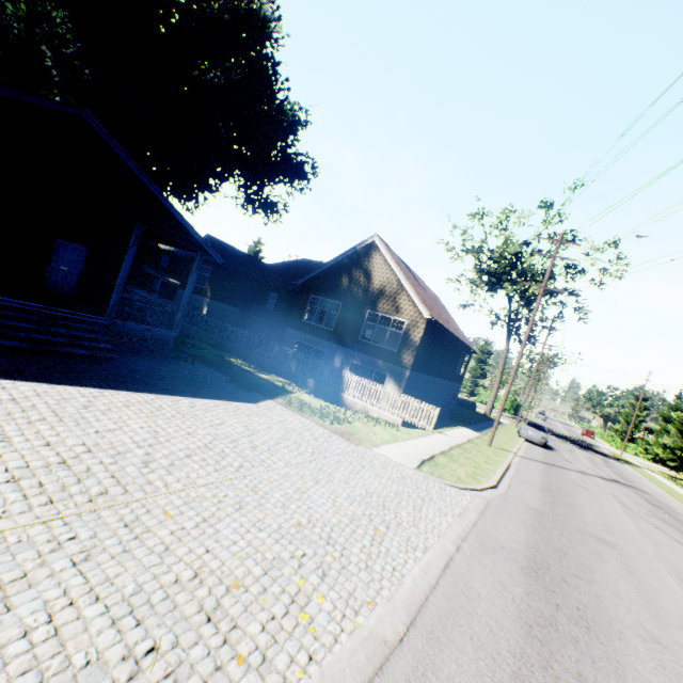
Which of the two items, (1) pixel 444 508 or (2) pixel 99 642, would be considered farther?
(1) pixel 444 508

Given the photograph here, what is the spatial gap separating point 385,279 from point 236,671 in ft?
68.7

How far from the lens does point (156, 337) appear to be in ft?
44.0

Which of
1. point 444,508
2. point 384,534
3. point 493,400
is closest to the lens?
point 384,534

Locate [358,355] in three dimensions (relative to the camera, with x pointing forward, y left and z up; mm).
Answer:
(22438, -1087, -947)

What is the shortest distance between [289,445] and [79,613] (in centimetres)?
591

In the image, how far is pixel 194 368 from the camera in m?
13.6

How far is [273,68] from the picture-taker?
27.9 metres

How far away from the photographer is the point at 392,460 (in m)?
10.1

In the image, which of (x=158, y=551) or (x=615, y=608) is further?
(x=615, y=608)

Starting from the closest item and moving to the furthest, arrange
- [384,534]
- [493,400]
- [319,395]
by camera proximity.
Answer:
[384,534] → [319,395] → [493,400]

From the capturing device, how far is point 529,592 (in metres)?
5.70

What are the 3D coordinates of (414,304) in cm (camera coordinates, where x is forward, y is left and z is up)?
(2102, -450, 227)

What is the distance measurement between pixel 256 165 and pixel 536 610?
126 ft

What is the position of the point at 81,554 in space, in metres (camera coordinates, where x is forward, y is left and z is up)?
(3.57, 2.72, -2.23)

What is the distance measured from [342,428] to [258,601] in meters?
8.52

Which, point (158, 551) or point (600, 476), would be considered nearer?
point (158, 551)

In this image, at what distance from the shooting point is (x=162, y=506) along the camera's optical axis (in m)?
4.77

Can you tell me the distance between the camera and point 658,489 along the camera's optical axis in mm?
24438

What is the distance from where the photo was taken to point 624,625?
5688 millimetres

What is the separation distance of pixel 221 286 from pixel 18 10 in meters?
19.8

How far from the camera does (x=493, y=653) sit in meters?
4.13

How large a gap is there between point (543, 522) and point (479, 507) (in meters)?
2.16
